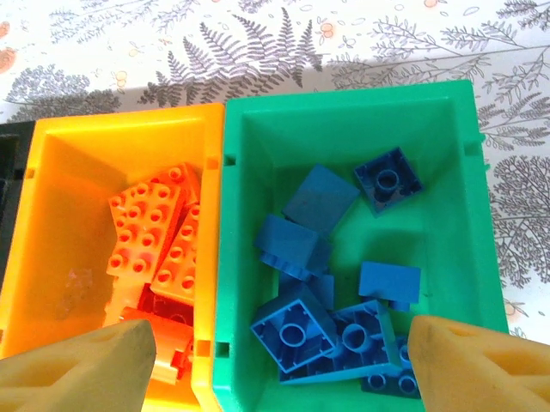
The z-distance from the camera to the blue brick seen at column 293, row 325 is 174mm.
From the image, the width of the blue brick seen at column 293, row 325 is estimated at 35mm.
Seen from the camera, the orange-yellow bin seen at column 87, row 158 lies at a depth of 223mm.
